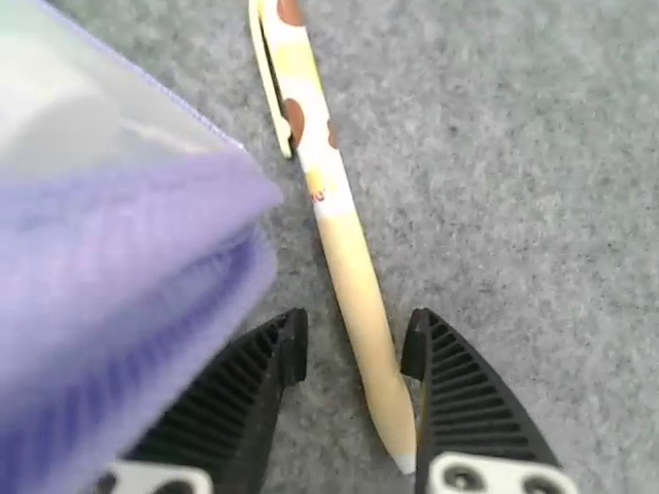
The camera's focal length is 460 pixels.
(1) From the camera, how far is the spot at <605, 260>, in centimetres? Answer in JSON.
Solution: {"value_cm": 15.4}
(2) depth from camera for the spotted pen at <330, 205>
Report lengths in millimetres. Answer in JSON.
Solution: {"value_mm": 118}
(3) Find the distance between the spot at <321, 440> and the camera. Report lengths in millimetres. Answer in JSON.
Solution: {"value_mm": 118}
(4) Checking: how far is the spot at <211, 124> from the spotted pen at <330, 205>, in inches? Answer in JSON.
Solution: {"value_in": 1.4}
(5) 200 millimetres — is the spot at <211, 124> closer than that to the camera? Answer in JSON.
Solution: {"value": true}
